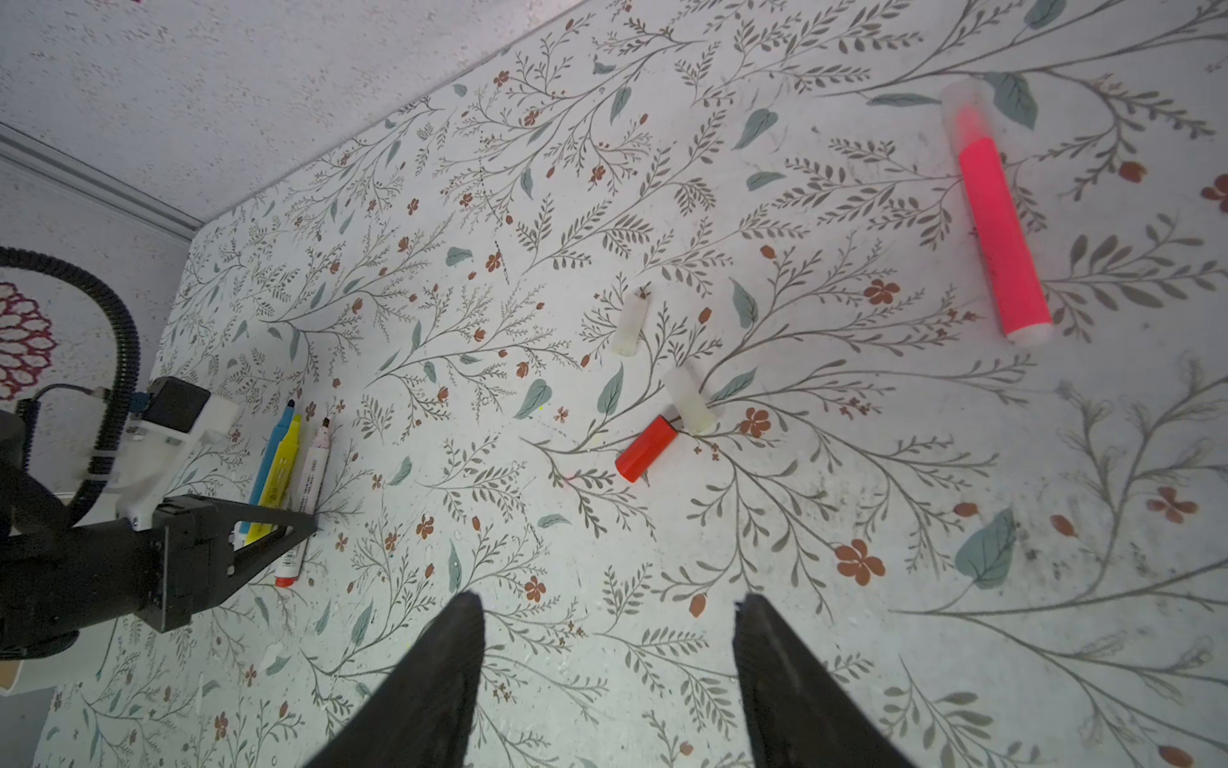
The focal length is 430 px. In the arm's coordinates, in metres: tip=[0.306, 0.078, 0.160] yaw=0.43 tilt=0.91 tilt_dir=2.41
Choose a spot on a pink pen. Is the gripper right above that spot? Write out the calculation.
Pink pen: at (1025, 315)
Going straight down, the gripper lands at: (737, 572)
Gap right in the image ≈ 0.135 m
Gap up in the image ≈ 0.100 m
Image right, in the arm's axes = (cos(yaw), sin(yaw)) = (cos(0.43), sin(0.43)) = (0.909, 0.417)
Image up, in the arm's axes = (-sin(yaw), cos(yaw)) = (-0.417, 0.909)
Move = gap right × image right + gap up × image up = 0.135 × (0.909, 0.417) + 0.100 × (-0.417, 0.909) = (0.081, 0.147) m
Target = tip + move = (0.306, 0.078) + (0.081, 0.147) = (0.387, 0.225) m
Length of the move = √(0.081² + 0.147²) = 0.168 m
Lined up (within 0.02 m)? 0.168 ≥ 0.02, so no
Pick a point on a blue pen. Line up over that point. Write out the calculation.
Blue pen: at (288, 414)
Going straight down, the gripper lands at: (737, 572)
Gap right in the image ≈ -0.412 m
Gap up in the image ≈ 0.124 m
Image right, in the arm's axes = (cos(yaw), sin(yaw)) = (cos(0.43), sin(0.43)) = (0.909, 0.417)
Image up, in the arm's axes = (-sin(yaw), cos(yaw)) = (-0.417, 0.909)
Move = gap right × image right + gap up × image up = -0.412 × (0.909, 0.417) + 0.124 × (-0.417, 0.909) = (-0.426, -0.059) m
Target = tip + move = (0.306, 0.078) + (-0.426, -0.059) = (-0.120, 0.019) m
Length of the move = √((-0.426)² + (-0.059)²) = 0.430 m
Lined up before the move (within 0.02 m)? 0.430 ≥ 0.02, so no
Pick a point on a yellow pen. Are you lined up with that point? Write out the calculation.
Yellow pen: at (288, 452)
Going straight down, the gripper lands at: (737, 572)
Gap right in the image ≈ -0.400 m
Gap up in the image ≈ 0.089 m
Image right, in the arm's axes = (cos(yaw), sin(yaw)) = (cos(0.43), sin(0.43)) = (0.909, 0.417)
Image up, in the arm's axes = (-sin(yaw), cos(yaw)) = (-0.417, 0.909)
Move = gap right × image right + gap up × image up = -0.400 × (0.909, 0.417) + 0.089 × (-0.417, 0.909) = (-0.401, -0.086) m
Target = tip + move = (0.306, 0.078) + (-0.401, -0.086) = (-0.095, -0.008) m
Length of the move = √((-0.401)² + (-0.086)²) = 0.410 m
Lined up (within 0.02 m)? 0.410 ≥ 0.02, so no
